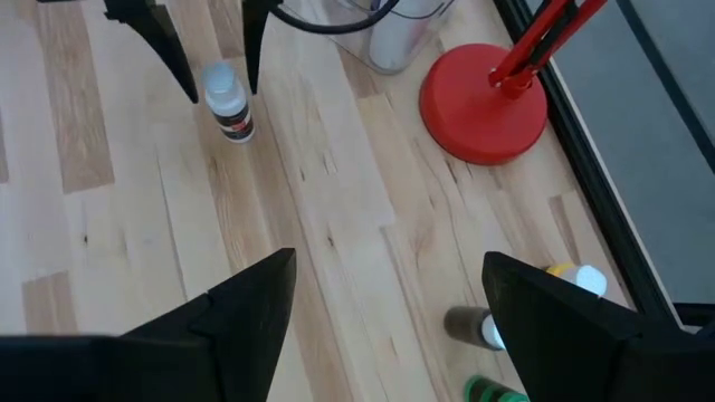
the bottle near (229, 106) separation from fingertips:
256 millimeters
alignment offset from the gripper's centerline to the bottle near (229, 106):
122 millimeters left, then 23 millimeters up
